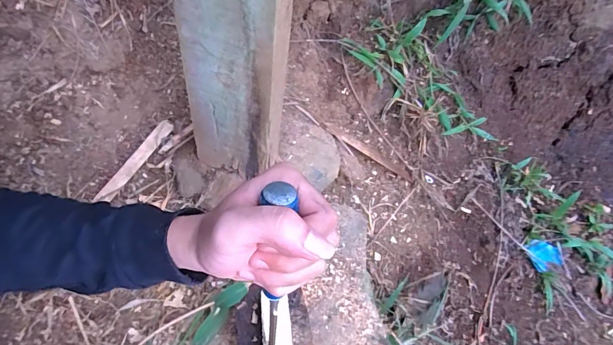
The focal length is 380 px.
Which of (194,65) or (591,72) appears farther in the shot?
(591,72)

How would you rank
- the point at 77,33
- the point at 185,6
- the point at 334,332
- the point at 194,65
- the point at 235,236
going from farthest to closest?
the point at 77,33 → the point at 334,332 → the point at 194,65 → the point at 185,6 → the point at 235,236

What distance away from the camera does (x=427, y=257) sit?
0.654 meters

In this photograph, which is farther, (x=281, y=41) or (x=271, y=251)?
(x=281, y=41)

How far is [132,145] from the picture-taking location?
54.5 cm

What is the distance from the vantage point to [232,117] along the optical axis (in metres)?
0.415

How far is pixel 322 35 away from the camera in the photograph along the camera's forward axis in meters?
0.687

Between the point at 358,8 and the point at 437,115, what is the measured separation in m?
0.269

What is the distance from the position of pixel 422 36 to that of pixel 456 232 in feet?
1.383

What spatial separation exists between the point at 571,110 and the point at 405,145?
1.564 feet

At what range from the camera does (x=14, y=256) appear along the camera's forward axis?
0.300 metres

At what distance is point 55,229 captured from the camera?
11.81 inches

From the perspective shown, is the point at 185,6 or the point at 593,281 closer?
the point at 185,6

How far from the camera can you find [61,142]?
20.70 inches

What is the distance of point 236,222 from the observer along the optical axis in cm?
21.0

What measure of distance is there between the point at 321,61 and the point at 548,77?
0.566 meters

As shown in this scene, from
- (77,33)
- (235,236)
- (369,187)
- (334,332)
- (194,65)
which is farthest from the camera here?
(369,187)

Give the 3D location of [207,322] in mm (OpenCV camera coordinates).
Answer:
(-119, 179, 451)

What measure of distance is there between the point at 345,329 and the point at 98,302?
31.0cm

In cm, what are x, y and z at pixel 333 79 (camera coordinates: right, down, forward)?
(5.0, -17.3, 70.1)

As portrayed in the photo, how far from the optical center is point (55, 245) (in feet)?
0.973

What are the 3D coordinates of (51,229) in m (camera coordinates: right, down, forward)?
(-0.203, 0.045, 0.301)

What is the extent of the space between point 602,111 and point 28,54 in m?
1.176
